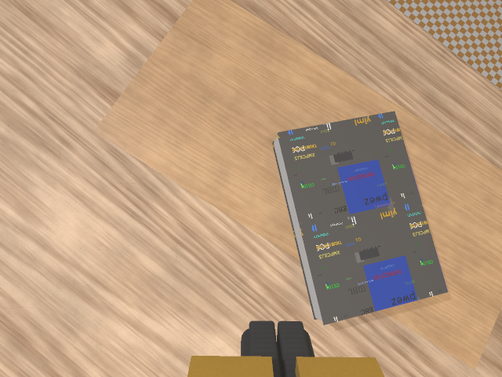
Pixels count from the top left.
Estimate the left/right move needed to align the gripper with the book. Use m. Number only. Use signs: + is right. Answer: 0.107
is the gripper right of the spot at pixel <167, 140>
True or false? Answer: True.
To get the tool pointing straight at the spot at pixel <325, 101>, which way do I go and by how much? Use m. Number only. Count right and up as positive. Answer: (0.088, 0.050)
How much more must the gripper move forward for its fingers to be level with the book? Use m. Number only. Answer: 0.278
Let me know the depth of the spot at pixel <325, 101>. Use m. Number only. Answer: 0.449
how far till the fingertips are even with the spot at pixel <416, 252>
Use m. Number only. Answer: 0.268
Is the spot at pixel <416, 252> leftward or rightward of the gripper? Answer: right
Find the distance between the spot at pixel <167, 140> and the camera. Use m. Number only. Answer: 0.420
